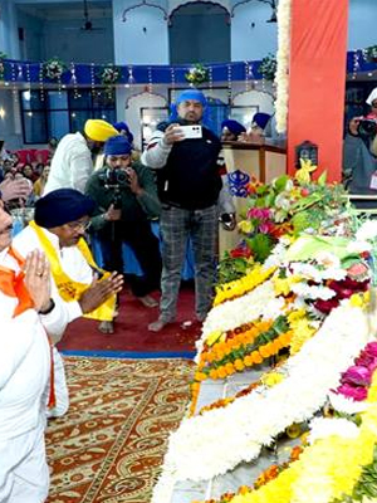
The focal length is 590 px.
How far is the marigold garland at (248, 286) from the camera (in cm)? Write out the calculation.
Edge pixels: (213, 301), (276, 267)
Actual span ≈ 36.1 cm
Apparent span = √((276 − 213)² + (301 − 267)²) = 72 px
Depth = focal length × actual span ÷ apparent span = 590 × 36.1 ÷ 72 = 295.8 cm
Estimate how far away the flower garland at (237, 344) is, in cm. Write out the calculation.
Edge pixels: (195, 370), (292, 333)
Actual span ≈ 41.8 cm
Apparent span = √((292 − 195)² + (370 − 333)²) = 104 px
Depth = focal length × actual span ÷ apparent span = 590 × 41.8 ÷ 104 = 237.1 cm
